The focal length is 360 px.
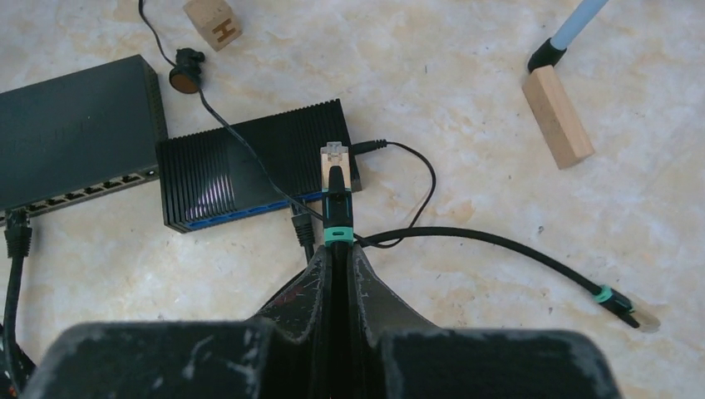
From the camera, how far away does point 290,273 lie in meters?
0.26

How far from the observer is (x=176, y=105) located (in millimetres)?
301

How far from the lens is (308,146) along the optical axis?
0.26 meters

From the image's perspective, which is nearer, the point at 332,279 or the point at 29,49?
the point at 332,279

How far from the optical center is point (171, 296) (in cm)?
25.9

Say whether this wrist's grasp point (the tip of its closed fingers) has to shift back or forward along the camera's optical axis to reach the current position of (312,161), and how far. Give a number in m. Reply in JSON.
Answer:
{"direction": "forward", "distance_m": 0.105}

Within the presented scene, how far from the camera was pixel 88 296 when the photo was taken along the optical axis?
26.1 cm

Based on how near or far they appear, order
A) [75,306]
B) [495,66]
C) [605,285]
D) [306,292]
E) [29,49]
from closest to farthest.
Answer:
1. [306,292]
2. [605,285]
3. [75,306]
4. [495,66]
5. [29,49]

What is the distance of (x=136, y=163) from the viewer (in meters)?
0.26

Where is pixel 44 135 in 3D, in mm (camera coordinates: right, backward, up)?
(-234, -270, 50)

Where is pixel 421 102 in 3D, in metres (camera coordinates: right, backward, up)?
(0.056, -0.293, 0.081)

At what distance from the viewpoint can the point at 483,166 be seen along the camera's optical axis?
276mm

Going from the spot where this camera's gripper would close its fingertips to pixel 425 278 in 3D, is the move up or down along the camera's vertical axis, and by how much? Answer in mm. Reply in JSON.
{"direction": "down", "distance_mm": 34}

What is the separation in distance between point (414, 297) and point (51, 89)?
32.3 cm

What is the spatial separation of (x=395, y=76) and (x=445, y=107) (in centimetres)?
4.9

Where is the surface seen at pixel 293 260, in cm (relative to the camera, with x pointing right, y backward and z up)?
(-4.3, -26.3, -4.3)

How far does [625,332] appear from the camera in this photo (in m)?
0.24

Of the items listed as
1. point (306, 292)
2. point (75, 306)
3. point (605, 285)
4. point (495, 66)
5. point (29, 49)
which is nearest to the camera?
point (306, 292)

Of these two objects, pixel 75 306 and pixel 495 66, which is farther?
pixel 495 66

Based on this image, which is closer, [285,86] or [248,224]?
[248,224]

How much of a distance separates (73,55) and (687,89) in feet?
1.72

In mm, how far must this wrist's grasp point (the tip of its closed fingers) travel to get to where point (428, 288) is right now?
126

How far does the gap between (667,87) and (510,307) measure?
22.4 cm

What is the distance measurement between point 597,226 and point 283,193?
22.8cm

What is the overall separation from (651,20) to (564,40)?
0.374 ft

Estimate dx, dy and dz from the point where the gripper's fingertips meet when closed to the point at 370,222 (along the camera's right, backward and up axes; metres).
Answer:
(0.017, -0.119, 0.005)

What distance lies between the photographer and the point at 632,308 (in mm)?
238
